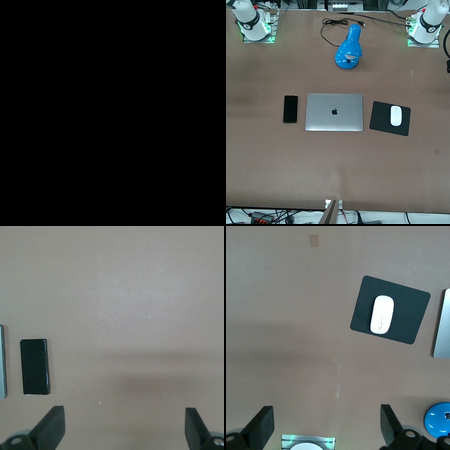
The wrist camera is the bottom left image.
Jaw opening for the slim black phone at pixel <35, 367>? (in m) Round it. Looks like 0.08 m.
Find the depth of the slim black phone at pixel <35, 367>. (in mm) About 568 mm from the camera.
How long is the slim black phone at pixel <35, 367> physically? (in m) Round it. around 0.15 m
